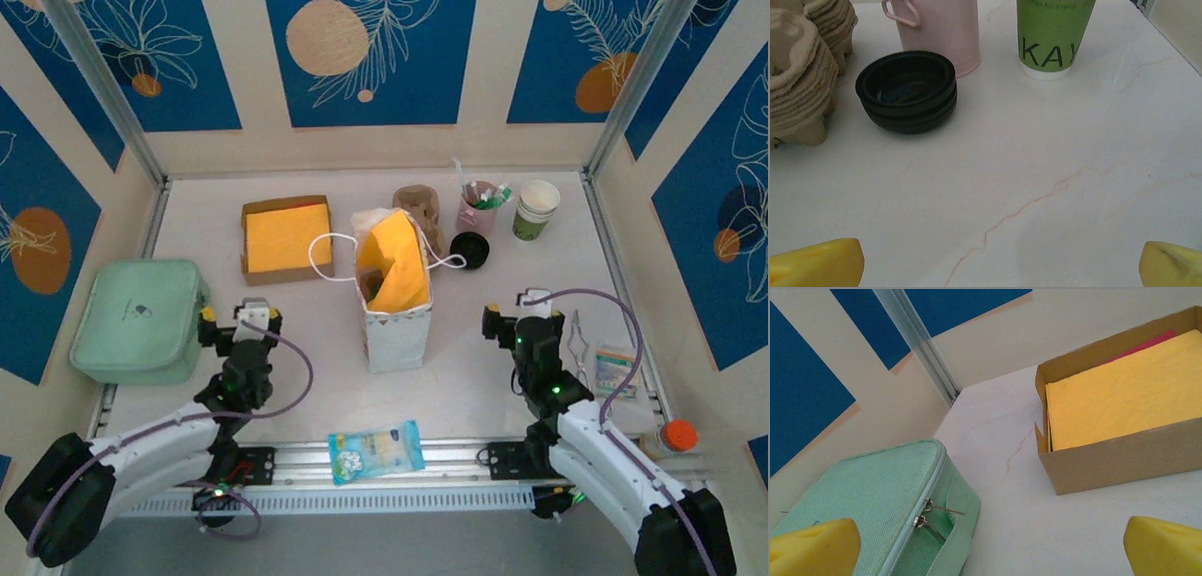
> Where does the pink cup at pixel (937,20) sit relative to the end effector, in its frame, along all three axes (cm)?
6.3 cm left / 6.5 cm up / 23.1 cm forward
